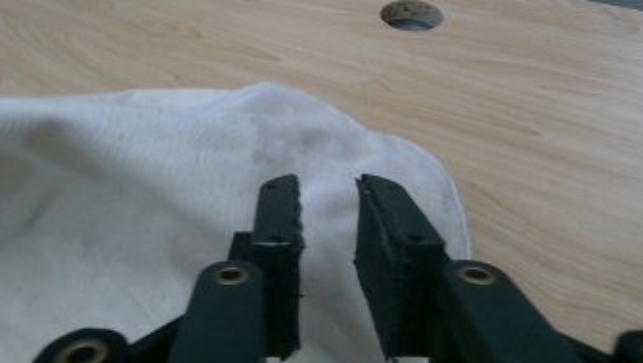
please estimate depth for point (538, 192)
(Unit: cm)
Answer: Approximately 22.7cm.
What depth would a depth sensor at the camera report for point (280, 253)? (Unit: cm)
Answer: Maybe 7.5cm.
Measure how much further back point (532, 67) is relative to point (563, 306). (Unit: cm)
Answer: 11.3cm, approximately.
